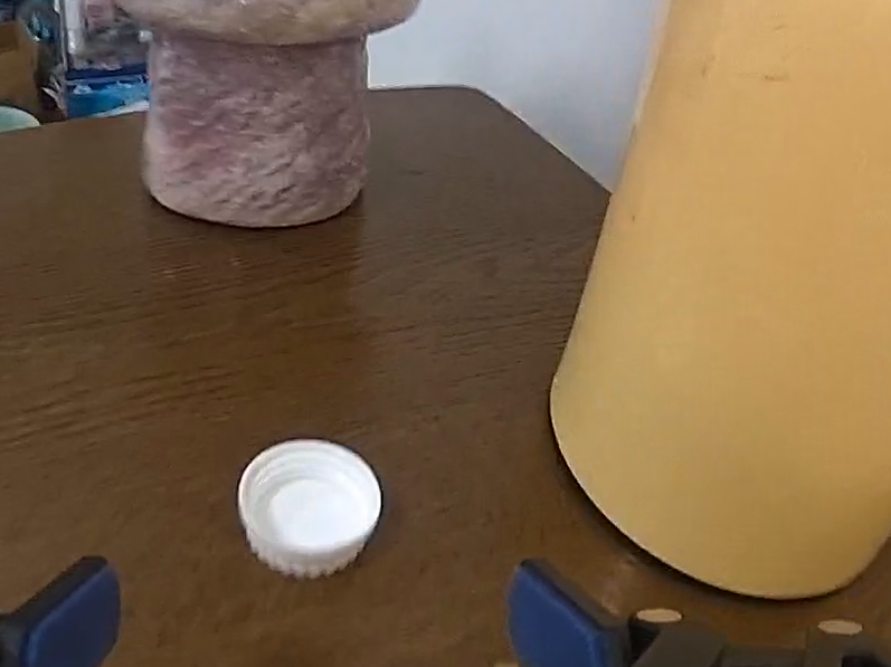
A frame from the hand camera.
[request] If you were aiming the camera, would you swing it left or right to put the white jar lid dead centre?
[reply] Left
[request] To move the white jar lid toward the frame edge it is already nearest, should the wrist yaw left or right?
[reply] Right
